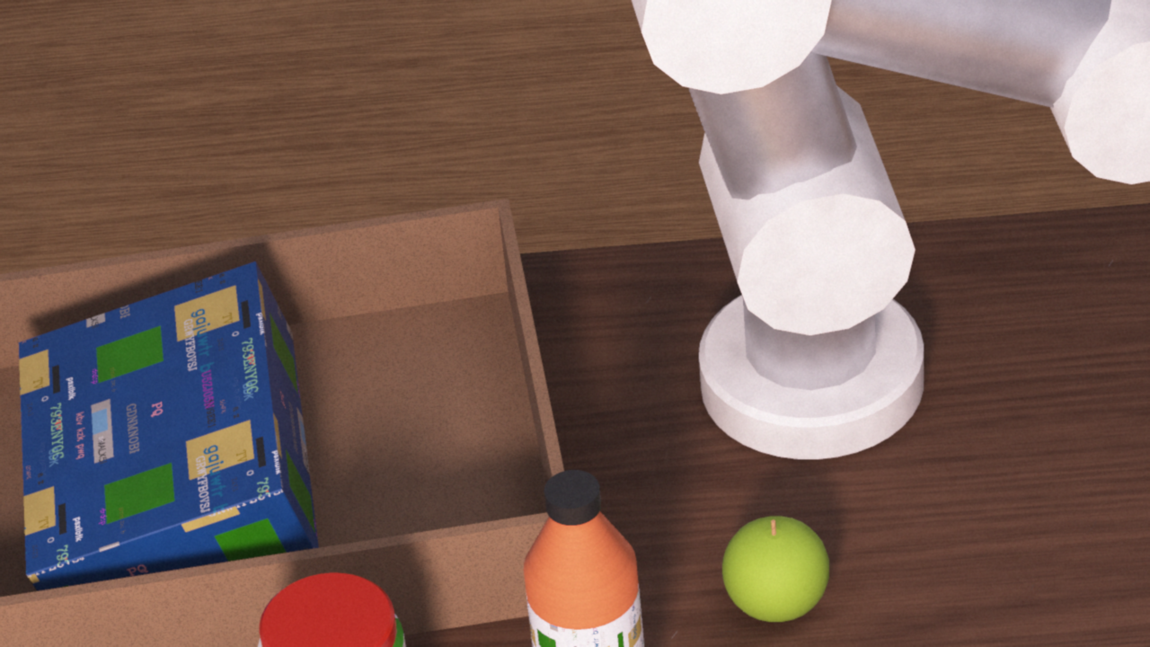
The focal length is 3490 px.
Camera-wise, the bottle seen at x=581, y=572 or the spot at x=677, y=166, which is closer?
The bottle seen at x=581, y=572.
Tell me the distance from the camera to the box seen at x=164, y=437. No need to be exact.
2.1 m.
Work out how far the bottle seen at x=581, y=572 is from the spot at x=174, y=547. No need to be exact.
0.3 m.
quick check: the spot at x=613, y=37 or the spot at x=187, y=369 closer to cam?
The spot at x=187, y=369.
